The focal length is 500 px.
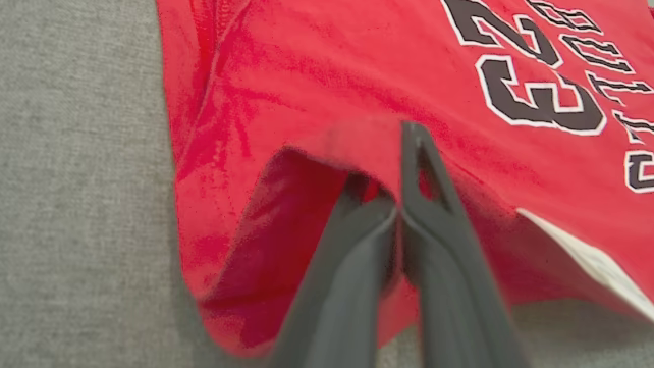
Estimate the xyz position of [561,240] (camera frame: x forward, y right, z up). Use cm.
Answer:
(19.5, 9.4, -2.3)

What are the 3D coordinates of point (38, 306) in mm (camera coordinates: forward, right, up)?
(129, -68, -28)

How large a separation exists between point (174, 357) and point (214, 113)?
0.07 meters

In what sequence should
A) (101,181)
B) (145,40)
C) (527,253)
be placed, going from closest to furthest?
(101,181)
(145,40)
(527,253)

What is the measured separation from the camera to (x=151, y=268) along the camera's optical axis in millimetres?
142

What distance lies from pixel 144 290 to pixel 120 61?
0.07m

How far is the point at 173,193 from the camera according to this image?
0.499 feet

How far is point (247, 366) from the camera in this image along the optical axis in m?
0.14

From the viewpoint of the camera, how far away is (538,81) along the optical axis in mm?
263

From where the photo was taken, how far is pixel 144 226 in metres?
0.14

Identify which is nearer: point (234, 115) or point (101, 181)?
point (101, 181)

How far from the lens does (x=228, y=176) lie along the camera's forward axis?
0.16m

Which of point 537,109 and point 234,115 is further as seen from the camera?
point 537,109

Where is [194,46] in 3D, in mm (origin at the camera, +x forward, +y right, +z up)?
(177, -47, 49)

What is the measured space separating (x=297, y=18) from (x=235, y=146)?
7.6cm

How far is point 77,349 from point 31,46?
0.09 meters

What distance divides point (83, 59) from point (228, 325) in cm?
9.3

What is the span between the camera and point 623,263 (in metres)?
0.21

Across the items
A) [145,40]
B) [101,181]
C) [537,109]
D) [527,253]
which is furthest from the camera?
[537,109]

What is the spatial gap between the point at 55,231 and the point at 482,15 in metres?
0.24

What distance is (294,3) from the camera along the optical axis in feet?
0.70

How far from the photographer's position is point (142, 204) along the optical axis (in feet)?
0.48

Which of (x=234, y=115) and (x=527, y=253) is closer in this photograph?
(x=234, y=115)
